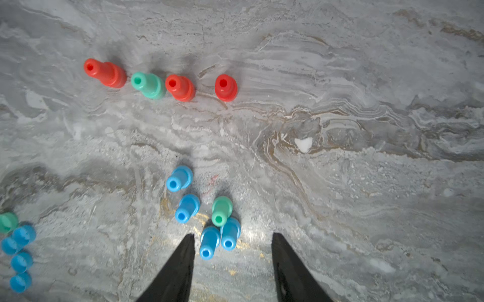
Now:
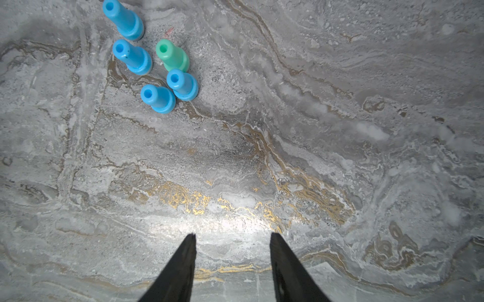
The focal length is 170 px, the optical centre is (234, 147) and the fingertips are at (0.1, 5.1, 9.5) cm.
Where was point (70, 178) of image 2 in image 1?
[128, 288]
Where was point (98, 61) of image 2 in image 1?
[152, 197]
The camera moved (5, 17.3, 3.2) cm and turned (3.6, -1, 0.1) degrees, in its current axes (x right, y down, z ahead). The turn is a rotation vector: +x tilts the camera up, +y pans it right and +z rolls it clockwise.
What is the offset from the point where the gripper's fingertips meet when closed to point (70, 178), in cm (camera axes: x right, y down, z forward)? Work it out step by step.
Same point in image 1: (128, 288)
Lens distortion: small, but non-square pixels can throw off triangulation
Depth ≈ 20.7 cm
Right of the camera ≈ -20.1 cm
Down from the camera ≈ 3.6 cm
From the fingertips = (right, down, depth) − fingertips = (-20.1, 3.6, 20.7) − (0.1, 5.1, 9.5) = (-20.2, -1.5, 11.2) cm
If I closed now, would that point be between the fingertips? no
